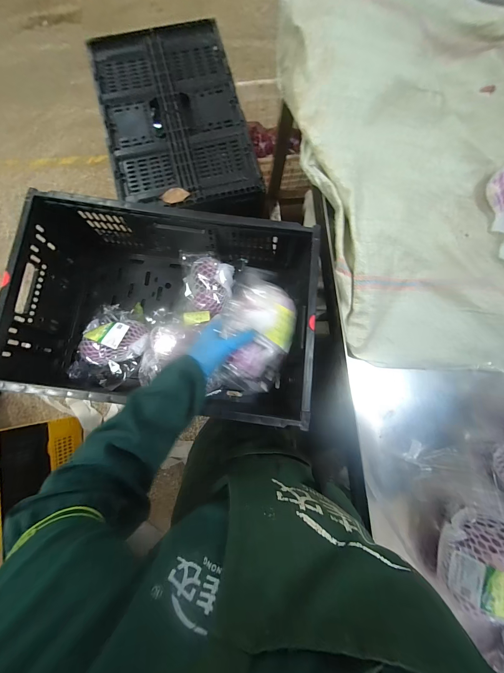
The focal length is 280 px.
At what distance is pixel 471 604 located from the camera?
43.0 centimetres

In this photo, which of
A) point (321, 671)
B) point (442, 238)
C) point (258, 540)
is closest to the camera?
point (321, 671)

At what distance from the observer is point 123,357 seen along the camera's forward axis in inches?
25.40

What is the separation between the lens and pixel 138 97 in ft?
2.618

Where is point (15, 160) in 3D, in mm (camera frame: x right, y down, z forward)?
(-1245, -926, 1453)

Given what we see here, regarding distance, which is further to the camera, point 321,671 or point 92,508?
point 92,508

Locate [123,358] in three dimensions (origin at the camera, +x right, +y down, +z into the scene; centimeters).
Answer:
(-29.9, 5.1, 64.3)

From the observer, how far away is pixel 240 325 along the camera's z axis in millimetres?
429

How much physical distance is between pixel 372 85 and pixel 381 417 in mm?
667

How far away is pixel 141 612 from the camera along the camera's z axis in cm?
16.4

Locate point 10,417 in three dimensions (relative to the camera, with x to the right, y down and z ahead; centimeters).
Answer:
(-111.6, 37.4, 128.1)

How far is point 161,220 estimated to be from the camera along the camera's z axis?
590mm

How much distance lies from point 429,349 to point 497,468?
242mm

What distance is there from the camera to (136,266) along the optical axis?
760 mm

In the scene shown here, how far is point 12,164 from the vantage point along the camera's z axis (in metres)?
1.451

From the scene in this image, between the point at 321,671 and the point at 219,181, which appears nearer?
the point at 321,671

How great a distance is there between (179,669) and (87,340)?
627mm

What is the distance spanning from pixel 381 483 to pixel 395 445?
0.248 feet

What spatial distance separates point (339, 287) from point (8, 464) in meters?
1.125

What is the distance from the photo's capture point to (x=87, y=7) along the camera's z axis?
1648 millimetres

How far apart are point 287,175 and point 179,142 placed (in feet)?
2.425

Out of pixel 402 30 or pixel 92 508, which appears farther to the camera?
pixel 402 30

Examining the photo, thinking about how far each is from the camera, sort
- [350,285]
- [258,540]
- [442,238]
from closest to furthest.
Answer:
1. [258,540]
2. [350,285]
3. [442,238]
